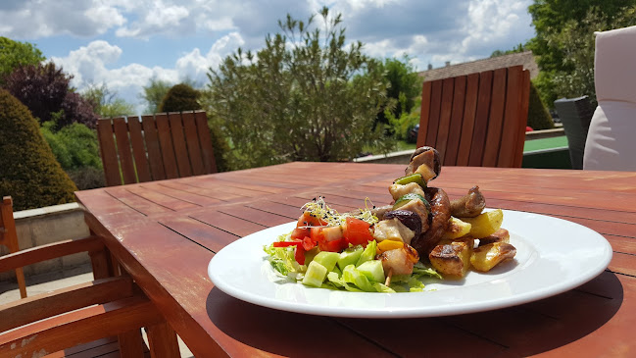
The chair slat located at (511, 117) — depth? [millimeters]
The depth is 2062 millimeters.
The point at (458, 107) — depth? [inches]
90.2 inches.
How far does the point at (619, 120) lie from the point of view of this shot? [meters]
Roughly 2.190 meters from the viewpoint.
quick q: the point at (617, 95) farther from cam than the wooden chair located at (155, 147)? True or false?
False.
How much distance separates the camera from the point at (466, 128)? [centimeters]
224.2 centimeters, roughly.
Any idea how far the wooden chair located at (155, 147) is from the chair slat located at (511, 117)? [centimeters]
I'd say 164.7 centimeters.
